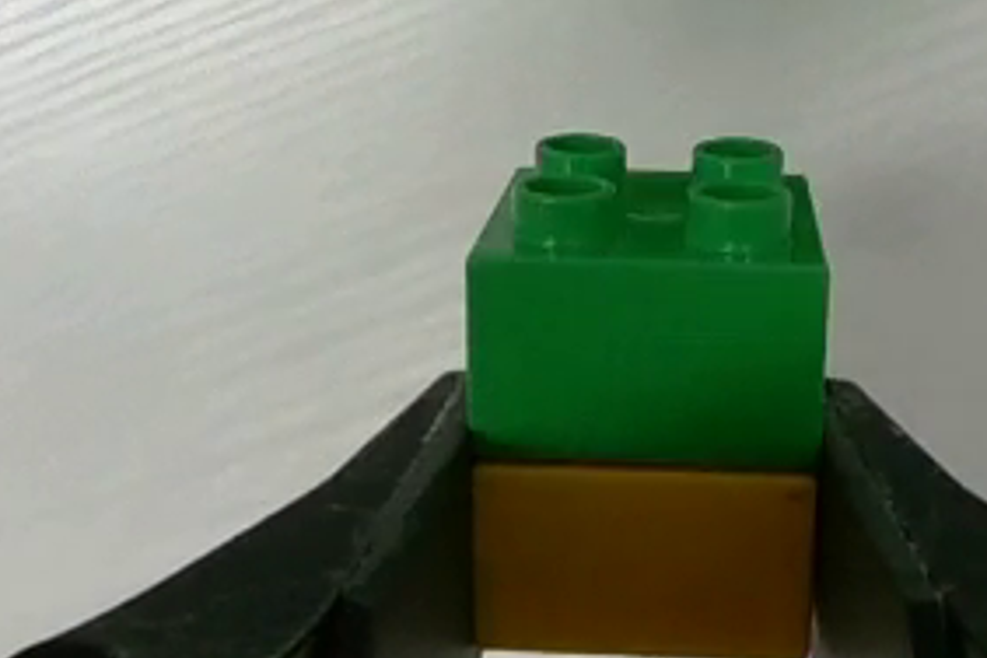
Could a parallel gripper set to 20 millimeters close around the green block at column 642, row 306?
A: Yes
B: No
Answer:
B
